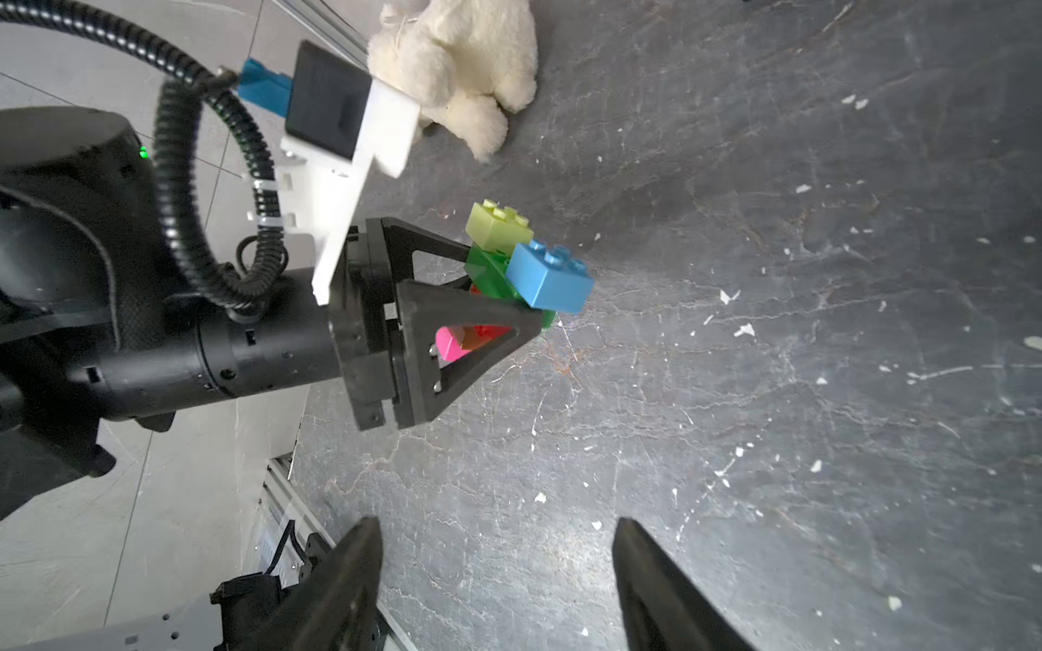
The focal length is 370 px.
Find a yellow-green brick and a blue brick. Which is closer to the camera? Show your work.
Yellow-green brick: at (497, 229), depth ~ 22.1 cm
Blue brick: at (547, 276), depth ~ 17.3 cm
Compare the depths: 17.3 < 22.1
Answer: blue brick
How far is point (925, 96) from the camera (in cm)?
20.5
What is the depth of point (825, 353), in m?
0.213
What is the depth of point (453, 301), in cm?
16.2
